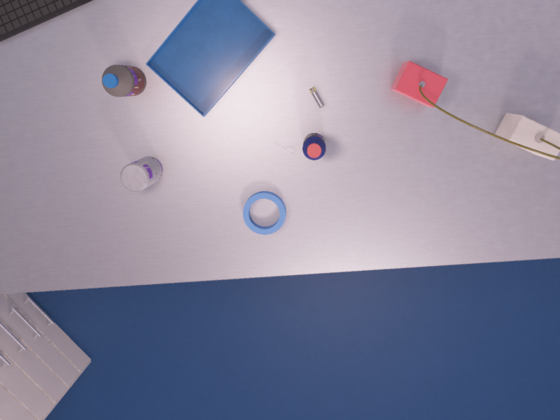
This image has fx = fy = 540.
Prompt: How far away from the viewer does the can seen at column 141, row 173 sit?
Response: 1.20 meters

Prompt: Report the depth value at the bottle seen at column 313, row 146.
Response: 1.15 meters

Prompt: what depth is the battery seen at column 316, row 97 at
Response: 1.25 meters

